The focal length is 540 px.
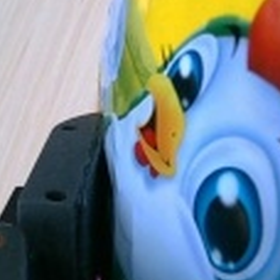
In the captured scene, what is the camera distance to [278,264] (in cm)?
6.0

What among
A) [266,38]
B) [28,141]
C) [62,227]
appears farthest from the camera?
[28,141]

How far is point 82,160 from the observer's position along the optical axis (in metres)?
0.099

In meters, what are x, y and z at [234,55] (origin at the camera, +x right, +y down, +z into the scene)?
(0.011, -0.010, 0.064)

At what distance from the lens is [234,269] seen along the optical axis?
0.065m

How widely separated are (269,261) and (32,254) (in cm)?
4.1

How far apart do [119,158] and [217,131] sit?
0.085 feet

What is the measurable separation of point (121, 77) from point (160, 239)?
2.7 cm

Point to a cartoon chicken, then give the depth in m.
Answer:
[234, 197], 0.064 m

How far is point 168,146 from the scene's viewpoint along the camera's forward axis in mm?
75

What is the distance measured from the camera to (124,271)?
86 millimetres

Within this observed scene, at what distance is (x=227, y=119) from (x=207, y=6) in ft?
0.048

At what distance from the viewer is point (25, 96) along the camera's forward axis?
0.403 metres

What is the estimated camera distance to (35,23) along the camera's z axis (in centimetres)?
42.6

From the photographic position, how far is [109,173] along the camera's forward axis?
0.103 metres

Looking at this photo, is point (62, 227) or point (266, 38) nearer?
point (266, 38)

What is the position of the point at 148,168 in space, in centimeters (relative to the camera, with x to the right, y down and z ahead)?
(0.1, 0.4, 7.9)

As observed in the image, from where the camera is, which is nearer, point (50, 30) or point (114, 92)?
point (114, 92)
